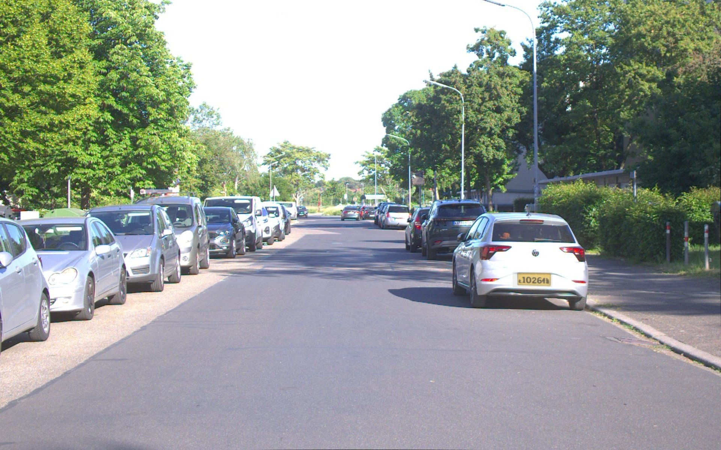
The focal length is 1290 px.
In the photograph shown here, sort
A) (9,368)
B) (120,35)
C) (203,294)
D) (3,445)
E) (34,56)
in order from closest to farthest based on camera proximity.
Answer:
(3,445)
(9,368)
(203,294)
(34,56)
(120,35)

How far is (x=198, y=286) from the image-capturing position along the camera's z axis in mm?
24363

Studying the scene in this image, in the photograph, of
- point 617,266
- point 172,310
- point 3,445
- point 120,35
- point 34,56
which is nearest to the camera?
point 3,445

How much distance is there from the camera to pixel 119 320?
17.4 m

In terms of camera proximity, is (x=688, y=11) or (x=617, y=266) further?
(x=688, y=11)

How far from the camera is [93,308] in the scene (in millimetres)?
17298

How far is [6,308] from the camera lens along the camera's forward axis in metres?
12.8

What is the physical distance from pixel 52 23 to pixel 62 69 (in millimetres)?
2054

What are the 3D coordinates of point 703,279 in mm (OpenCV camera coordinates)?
(6303, 1068, 23493)

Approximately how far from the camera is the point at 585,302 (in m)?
19.0

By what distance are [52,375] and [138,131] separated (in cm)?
3844

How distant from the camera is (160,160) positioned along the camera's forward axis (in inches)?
1911

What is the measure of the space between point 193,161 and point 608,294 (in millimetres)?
29701

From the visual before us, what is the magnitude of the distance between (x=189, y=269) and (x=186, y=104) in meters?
24.1

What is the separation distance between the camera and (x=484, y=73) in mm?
79264

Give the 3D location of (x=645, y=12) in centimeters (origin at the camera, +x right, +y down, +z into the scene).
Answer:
(1598, -1146, 7146)

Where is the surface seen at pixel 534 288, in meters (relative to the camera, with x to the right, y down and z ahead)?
(2.56, 0.98, 18.65)

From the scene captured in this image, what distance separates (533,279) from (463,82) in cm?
6098

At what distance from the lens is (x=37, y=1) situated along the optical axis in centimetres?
3976

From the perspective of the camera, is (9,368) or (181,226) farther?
(181,226)

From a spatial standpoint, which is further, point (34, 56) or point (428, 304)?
point (34, 56)

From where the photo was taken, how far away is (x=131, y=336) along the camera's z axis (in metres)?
15.4

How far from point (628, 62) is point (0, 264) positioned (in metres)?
64.0
